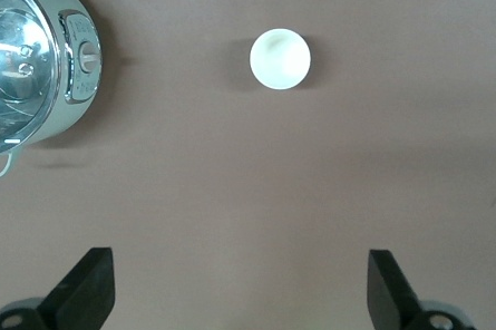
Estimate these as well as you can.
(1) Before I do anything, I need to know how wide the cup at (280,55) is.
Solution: 77 mm
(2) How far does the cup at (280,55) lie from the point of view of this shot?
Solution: 564 mm
